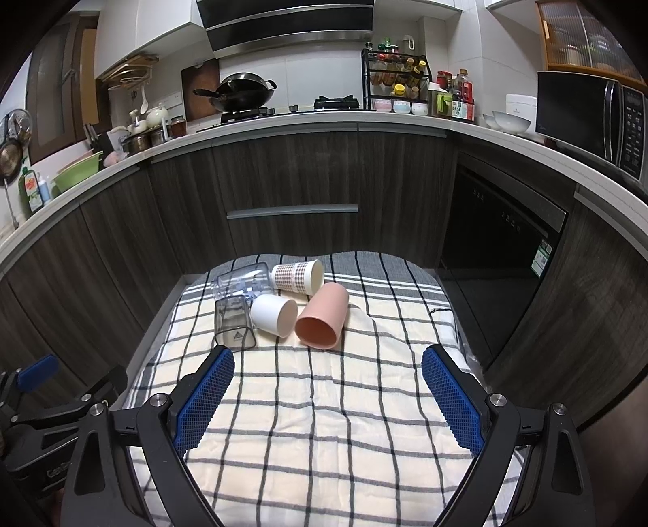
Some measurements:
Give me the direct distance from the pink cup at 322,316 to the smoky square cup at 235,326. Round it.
14 centimeters.
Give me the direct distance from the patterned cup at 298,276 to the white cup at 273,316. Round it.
11 centimeters.
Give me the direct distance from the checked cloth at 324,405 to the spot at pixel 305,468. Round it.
10 centimeters.
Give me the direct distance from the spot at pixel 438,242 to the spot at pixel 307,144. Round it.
72 centimeters.
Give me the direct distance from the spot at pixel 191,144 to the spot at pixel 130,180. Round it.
33 centimeters.
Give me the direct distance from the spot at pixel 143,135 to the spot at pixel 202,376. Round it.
178 centimeters.
